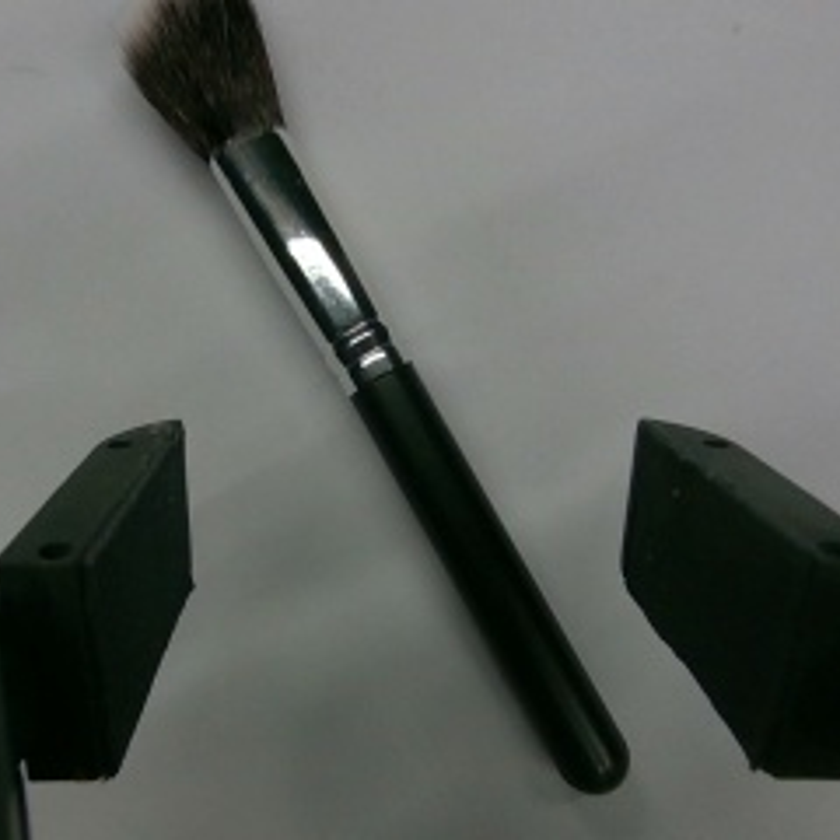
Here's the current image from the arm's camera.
Suppose I rotate this shot 90° clockwise to make it portrait. Will the silver ferrule sit lower or higher in the frame than the black handle?
=> Higher.
Trimming the picture from its left side, which would disappear sooner: the black handle or the silver ferrule?
=> The silver ferrule.
Using top-left origin pixel coordinates, which of the black handle or the silver ferrule has the minimum vertical coordinate?
=> The silver ferrule.
If the photo is trimmed a little at a time from the top, which of the silver ferrule or the black handle gets cut off first?
=> The silver ferrule.
